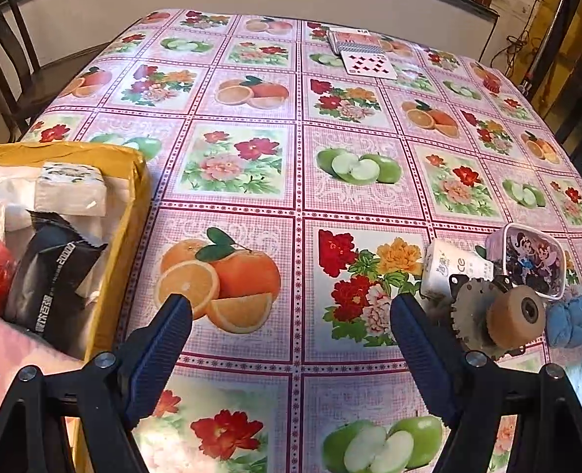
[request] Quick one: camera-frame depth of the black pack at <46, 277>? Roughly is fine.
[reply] About 136mm
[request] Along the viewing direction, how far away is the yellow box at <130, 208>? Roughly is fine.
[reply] About 182mm
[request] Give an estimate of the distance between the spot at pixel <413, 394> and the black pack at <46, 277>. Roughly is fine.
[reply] About 249mm
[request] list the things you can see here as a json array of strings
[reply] ["patterned tablecloth", "yellow-edged box", "black pack", "white pack", "dark toothed wheel", "brown round piece", "clear-topped case with a pinkish rim", "white block-like item", "blue item", "dark chair", "black gripper fingers"]
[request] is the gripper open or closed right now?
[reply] open, fingers wide apart
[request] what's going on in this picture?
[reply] a black two-fingered gripper is over a table with a fruit and flower print cloth, with a yellow-edged box of packs on the left and a few small objects grouped on the right.
